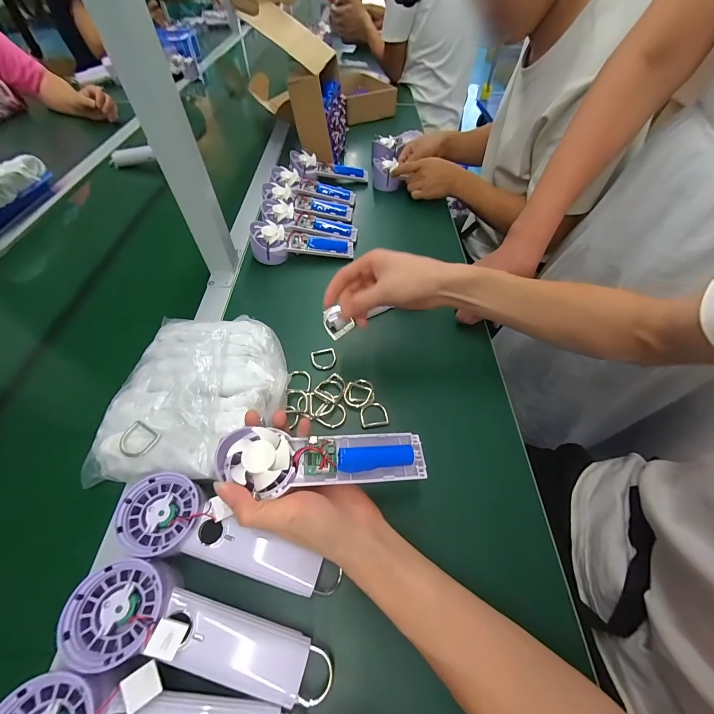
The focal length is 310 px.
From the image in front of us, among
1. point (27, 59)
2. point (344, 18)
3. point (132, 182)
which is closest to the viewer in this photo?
point (132, 182)

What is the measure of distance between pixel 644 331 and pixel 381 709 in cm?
42.3

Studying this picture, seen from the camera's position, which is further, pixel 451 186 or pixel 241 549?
pixel 451 186

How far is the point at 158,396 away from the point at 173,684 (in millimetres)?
238

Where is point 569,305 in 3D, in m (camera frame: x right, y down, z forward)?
(0.232, -0.056, 0.342)

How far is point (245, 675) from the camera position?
0.230m

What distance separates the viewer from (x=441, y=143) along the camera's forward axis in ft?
2.353

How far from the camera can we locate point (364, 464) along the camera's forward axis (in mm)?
271

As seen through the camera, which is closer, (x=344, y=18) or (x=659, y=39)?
(x=659, y=39)

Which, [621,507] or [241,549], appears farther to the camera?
[621,507]

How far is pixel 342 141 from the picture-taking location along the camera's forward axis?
2.606ft

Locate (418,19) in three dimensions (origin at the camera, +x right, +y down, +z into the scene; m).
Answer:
(0.202, -1.115, 1.035)

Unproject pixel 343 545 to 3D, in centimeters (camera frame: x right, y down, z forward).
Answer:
(-1.0, 14.5, 24.1)

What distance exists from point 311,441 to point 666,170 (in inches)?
21.36

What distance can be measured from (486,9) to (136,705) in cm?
100.3

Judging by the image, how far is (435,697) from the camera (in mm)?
254

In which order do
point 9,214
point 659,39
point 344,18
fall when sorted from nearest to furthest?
point 659,39, point 9,214, point 344,18

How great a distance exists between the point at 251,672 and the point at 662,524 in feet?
1.289

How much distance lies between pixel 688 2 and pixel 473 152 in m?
0.490

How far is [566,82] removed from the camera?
0.518 m

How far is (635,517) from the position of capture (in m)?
0.371

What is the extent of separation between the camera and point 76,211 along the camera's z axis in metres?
0.754

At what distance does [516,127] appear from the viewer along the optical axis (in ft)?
1.858
